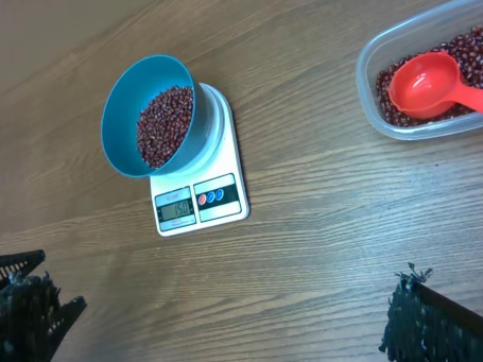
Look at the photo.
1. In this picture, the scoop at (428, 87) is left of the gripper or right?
right
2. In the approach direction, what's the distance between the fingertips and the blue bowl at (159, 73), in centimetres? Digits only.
43.5
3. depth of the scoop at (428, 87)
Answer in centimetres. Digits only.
35.2
